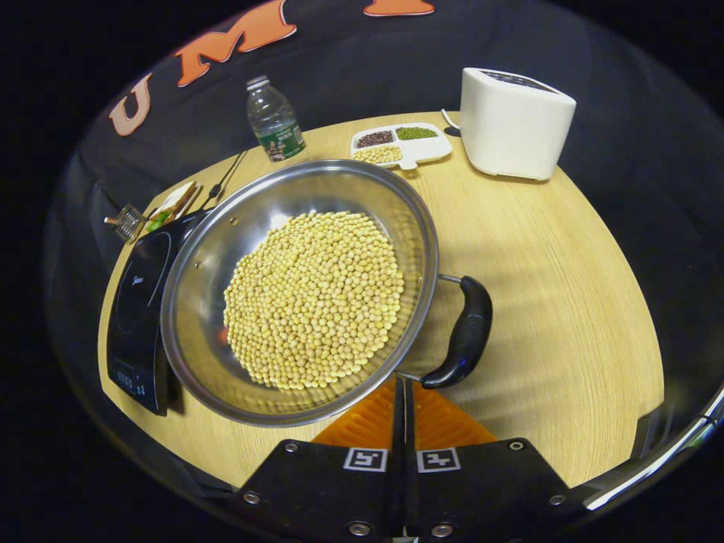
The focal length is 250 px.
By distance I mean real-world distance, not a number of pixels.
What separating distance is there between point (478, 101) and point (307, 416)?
1.188 feet

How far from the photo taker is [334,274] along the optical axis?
0.224m

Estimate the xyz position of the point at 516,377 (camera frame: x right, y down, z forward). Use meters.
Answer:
(0.117, 0.096, 0.148)

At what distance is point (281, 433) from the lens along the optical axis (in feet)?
0.562

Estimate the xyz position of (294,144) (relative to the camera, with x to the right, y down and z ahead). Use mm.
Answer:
(-104, -201, 300)

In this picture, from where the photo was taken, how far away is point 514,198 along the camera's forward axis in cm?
24.7

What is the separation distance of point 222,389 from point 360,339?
0.132m

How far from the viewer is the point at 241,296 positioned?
242 millimetres

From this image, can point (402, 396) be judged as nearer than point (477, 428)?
No

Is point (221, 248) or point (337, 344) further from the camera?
point (221, 248)

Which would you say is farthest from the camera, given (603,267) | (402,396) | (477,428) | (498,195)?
(498,195)

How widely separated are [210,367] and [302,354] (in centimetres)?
9.9

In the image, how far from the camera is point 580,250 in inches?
7.41

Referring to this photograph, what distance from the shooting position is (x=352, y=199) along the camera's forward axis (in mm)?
247

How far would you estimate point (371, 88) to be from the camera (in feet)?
1.477

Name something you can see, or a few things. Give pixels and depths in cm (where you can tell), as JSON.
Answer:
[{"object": "induction cooktop", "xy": [134, 317]}, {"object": "pot", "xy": [218, 317], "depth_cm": 23.7}]

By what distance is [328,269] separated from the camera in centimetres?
22.9

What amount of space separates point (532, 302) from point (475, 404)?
112mm
